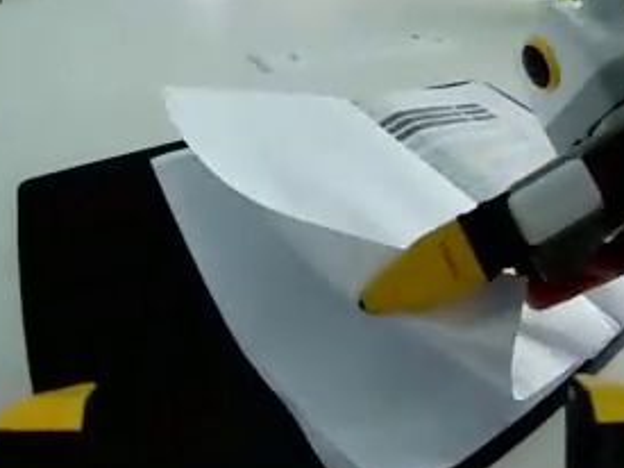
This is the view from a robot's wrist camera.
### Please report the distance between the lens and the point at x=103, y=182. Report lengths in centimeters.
about 33.7 centimeters

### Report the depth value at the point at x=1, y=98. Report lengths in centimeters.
about 43.7 centimeters

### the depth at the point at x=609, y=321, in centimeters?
about 24.6 centimeters

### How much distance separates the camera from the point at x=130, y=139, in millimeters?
about 383 millimeters

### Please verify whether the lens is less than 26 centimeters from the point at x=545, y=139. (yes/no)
no

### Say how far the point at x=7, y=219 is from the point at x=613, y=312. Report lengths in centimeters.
about 41.3 centimeters

